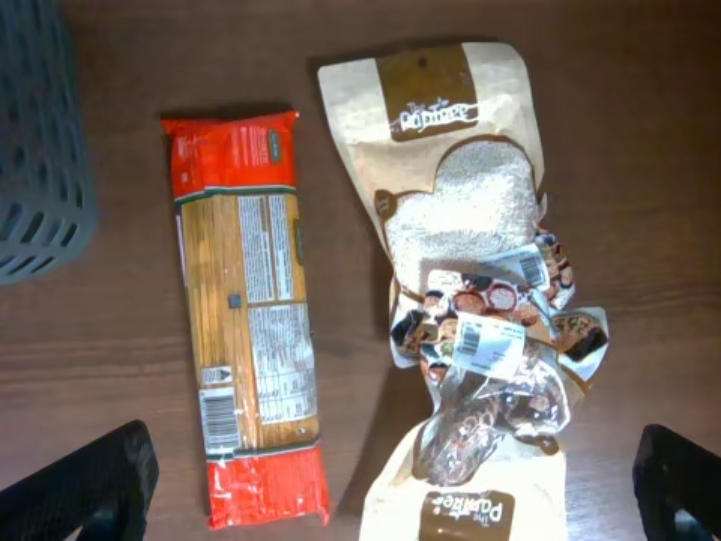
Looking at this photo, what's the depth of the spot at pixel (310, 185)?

38.4 centimetres

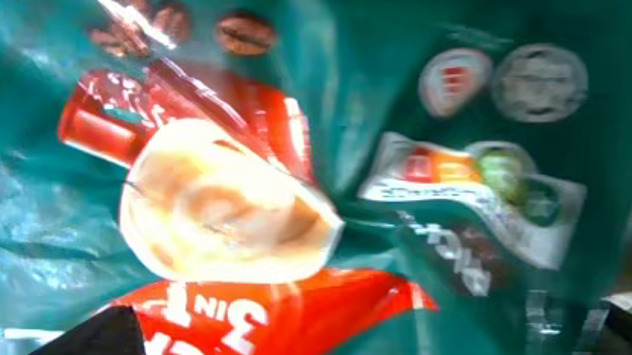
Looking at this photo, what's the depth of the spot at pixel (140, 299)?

15.0 centimetres

